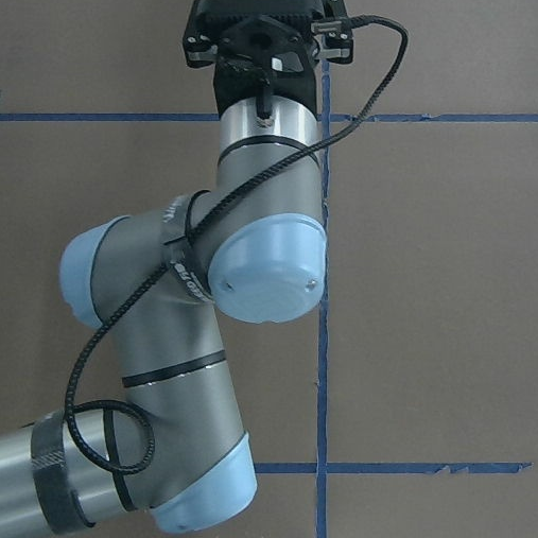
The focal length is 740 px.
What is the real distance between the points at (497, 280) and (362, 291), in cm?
15.1
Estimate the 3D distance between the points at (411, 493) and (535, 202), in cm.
35.2
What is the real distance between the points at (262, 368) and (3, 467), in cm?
33.5
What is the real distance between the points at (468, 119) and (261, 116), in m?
0.432
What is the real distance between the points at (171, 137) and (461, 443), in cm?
47.9
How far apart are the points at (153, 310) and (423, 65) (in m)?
0.536
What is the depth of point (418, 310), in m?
0.816
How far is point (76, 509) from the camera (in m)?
0.492
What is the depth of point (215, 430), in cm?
51.1
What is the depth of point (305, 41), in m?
0.509
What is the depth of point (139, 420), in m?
0.504
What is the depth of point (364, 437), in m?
0.765
